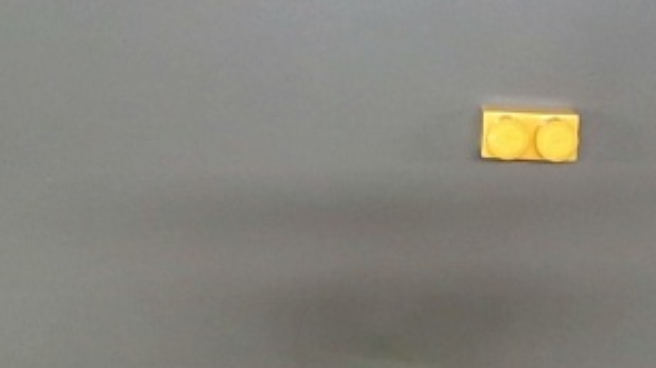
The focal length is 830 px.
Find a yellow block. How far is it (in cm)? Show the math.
Pixel: (518, 135)
Edges: (482, 134), (578, 134)
Span in pixels = 578 - 482 = 96 px
Actual span ≈ 6.2 cm
Distance = focal length × actual span / span in pixels = 830 × 6.2 / 96 = 53.6 cm
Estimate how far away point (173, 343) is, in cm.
60.2
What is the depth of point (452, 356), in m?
0.598
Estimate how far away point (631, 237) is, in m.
0.583
